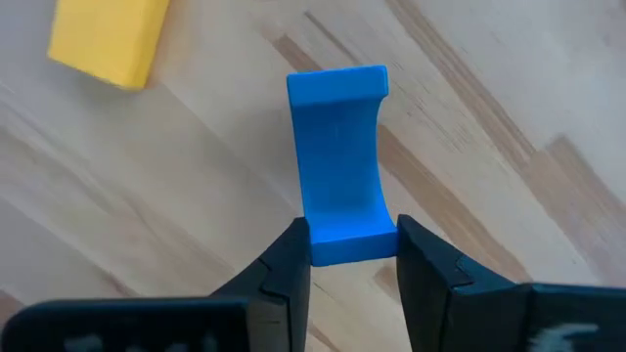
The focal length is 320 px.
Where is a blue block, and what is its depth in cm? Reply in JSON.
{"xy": [335, 96], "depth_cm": 9.4}
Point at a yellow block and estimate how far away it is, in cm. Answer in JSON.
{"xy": [105, 29], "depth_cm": 11.2}
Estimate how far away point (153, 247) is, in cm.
15.6
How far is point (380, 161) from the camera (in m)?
0.147
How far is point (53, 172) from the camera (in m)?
0.142
